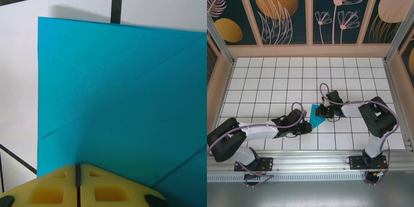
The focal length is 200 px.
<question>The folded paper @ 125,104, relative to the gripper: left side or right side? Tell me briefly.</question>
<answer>From what I can see, right.</answer>
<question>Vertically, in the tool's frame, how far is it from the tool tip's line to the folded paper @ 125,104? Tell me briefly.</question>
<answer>Moving 4.1 centimeters up aligns it.</answer>
